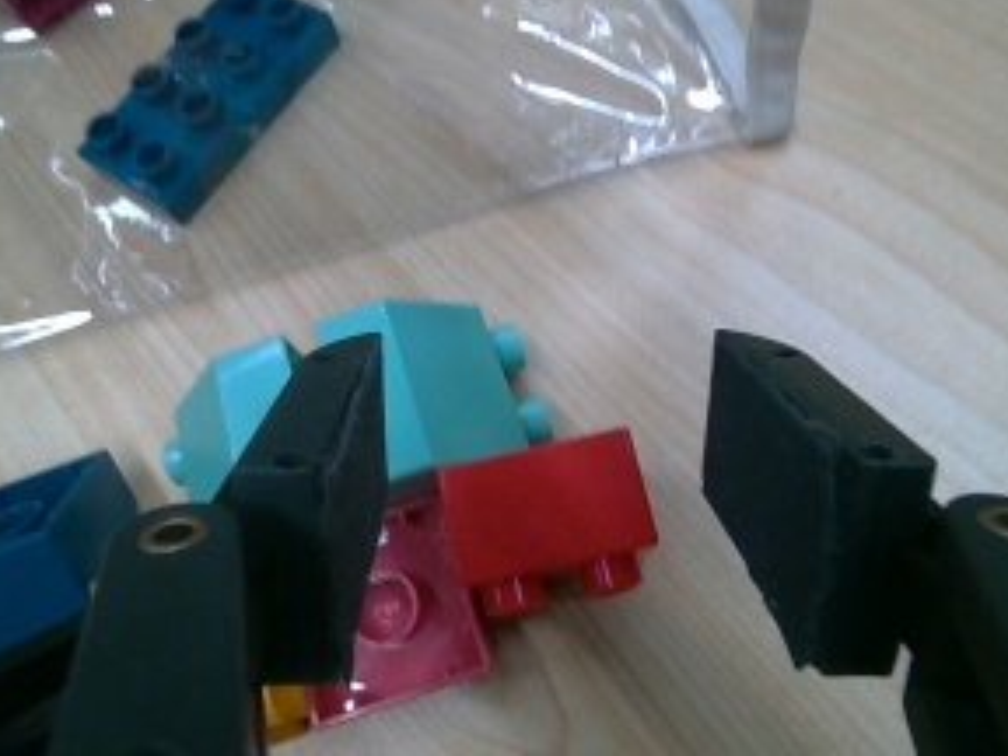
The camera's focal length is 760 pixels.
- From this photo, how wide is the smooth red block at pixel (544, 505), in centimetres?
- About 2 centimeters.
- Along the viewing direction, how far away is the smooth red block at pixel (544, 505), in centimetres?
- About 12 centimeters.
- Can you estimate how long the smooth red block at pixel (544, 505) is, in centimetres?
- About 3 centimeters.
